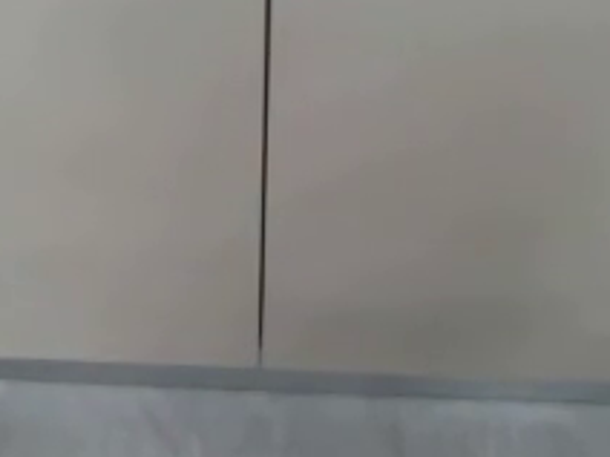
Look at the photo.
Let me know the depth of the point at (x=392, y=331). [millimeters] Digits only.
679
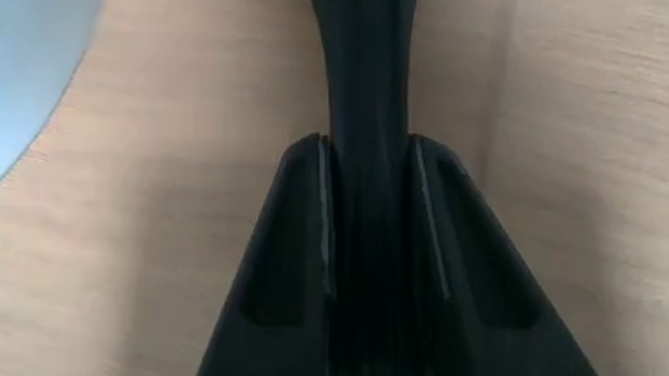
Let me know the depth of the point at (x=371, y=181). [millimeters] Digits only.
114
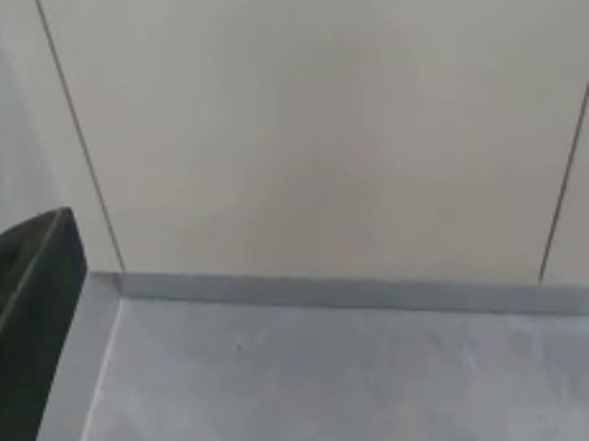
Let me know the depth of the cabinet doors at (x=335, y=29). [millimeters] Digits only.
578
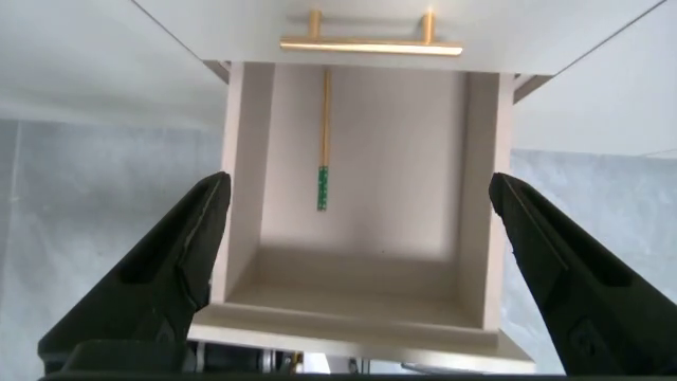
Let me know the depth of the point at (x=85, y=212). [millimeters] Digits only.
980
